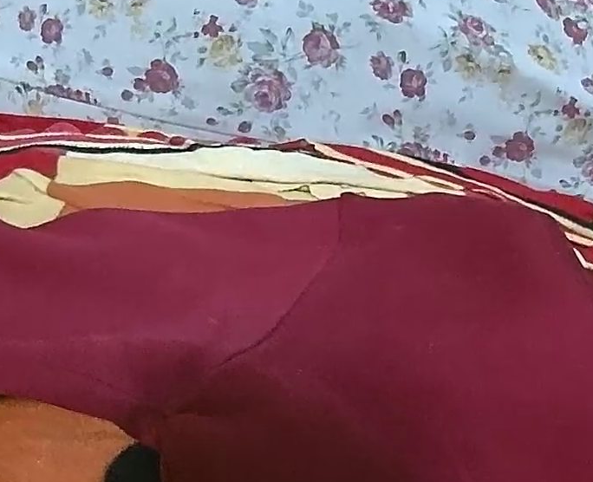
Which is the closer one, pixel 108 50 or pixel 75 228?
pixel 75 228

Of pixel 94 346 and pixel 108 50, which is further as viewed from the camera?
pixel 108 50

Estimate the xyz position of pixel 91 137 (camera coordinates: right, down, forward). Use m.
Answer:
(-0.145, -0.080, 0.364)

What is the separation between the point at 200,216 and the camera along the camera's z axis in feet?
0.88

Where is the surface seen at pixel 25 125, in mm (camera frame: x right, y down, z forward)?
(-200, -97, 364)

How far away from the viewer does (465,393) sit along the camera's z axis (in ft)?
0.53

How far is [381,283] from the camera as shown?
0.712ft

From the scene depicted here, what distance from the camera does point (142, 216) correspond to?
0.25 meters

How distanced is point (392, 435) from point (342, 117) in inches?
10.47

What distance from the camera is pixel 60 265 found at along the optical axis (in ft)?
0.69

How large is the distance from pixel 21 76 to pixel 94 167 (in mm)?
115

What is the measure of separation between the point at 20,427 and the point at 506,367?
16.9cm

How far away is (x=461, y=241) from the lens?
23.5 cm

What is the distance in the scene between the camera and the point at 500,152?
375 millimetres

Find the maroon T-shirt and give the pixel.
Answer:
[413,386]

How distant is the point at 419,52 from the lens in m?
0.36

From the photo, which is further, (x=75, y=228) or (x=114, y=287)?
(x=75, y=228)

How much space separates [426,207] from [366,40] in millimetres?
148
